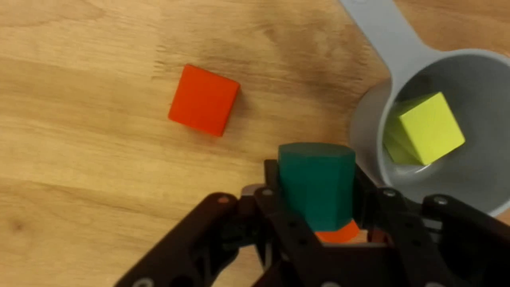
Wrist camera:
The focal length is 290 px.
Q1. Exceeds 46 millimeters in width: the red block at (204, 101)?
A) No
B) Yes
A1. A) No

Q2. Out of the yellow block at (432, 127) and the green block at (316, 193), which is closer in?
A) the yellow block
B) the green block
A2. B) the green block

